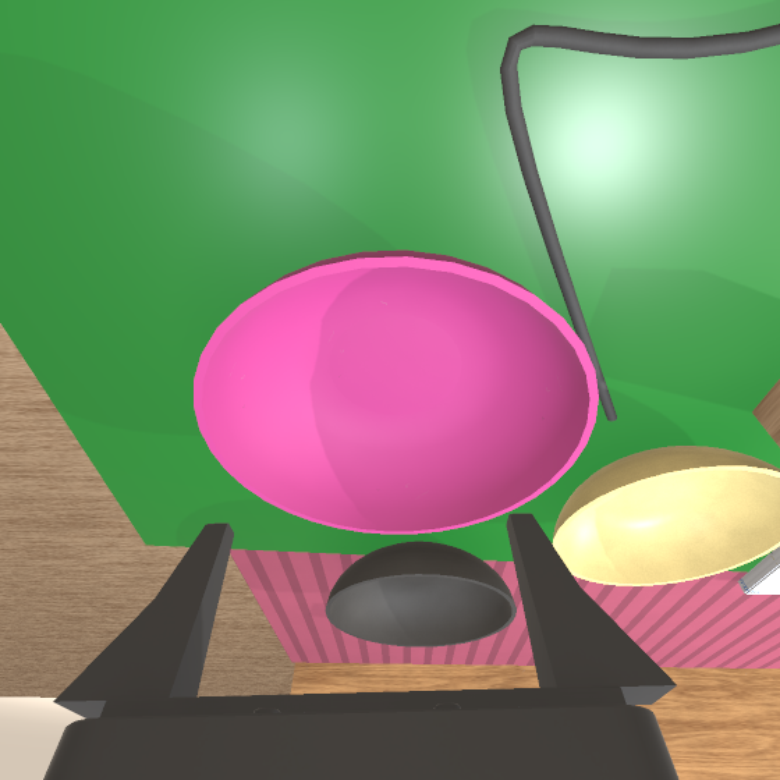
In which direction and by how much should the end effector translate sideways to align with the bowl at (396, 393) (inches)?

0.4 in right

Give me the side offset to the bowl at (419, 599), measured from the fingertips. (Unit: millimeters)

31 mm right

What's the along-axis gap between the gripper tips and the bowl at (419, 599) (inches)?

Roughly 3.2 in

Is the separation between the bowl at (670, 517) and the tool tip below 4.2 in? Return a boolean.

False

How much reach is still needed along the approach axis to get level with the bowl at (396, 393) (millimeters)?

Roughly 82 mm

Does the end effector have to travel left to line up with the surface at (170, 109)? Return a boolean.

True

